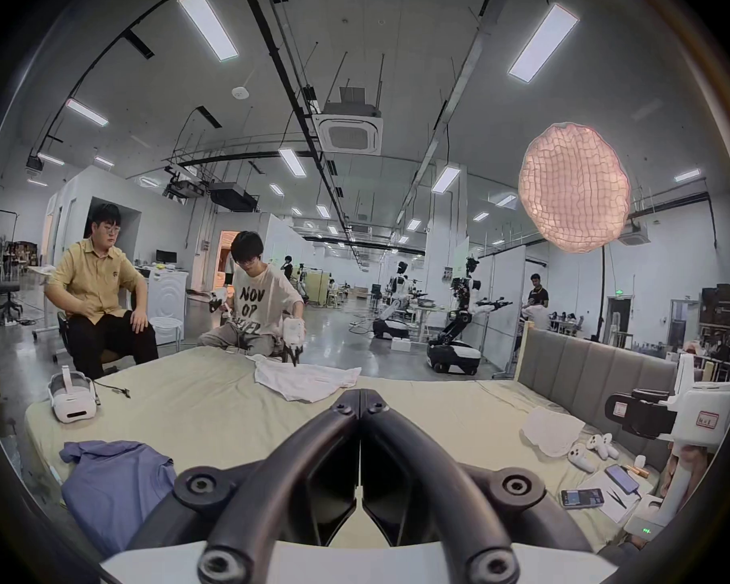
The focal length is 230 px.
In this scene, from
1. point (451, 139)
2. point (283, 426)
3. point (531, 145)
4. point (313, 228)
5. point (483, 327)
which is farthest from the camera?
point (313, 228)

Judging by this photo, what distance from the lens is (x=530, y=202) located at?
4.192ft

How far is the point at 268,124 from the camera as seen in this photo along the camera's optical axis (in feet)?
15.05

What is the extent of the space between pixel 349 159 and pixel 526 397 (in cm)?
742.8

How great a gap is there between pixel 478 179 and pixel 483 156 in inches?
49.62

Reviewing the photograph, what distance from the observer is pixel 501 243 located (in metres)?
7.74

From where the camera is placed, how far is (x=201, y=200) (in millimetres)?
6010

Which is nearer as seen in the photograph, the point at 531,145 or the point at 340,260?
the point at 531,145

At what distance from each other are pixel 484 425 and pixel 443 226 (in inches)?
246.30

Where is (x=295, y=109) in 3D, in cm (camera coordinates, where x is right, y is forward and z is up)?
(-106.8, 271.9, 287.3)

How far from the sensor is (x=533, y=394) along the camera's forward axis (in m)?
0.96

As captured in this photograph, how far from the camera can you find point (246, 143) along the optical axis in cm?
518.8

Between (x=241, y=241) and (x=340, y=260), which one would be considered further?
(x=340, y=260)

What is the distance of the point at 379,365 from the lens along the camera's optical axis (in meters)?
2.87

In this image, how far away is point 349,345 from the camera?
12.295ft

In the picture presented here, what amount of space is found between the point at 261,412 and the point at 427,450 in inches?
30.82

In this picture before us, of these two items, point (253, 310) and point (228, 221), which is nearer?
point (253, 310)

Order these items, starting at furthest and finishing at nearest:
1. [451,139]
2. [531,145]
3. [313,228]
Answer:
1. [313,228]
2. [451,139]
3. [531,145]

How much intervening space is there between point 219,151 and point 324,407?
8.14 meters

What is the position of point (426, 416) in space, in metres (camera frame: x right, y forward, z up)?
(0.243, 0.787, -0.488)

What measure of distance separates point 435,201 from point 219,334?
257.24 inches

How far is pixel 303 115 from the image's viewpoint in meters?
2.86

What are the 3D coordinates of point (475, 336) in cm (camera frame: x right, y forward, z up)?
(204.8, 386.1, -81.9)
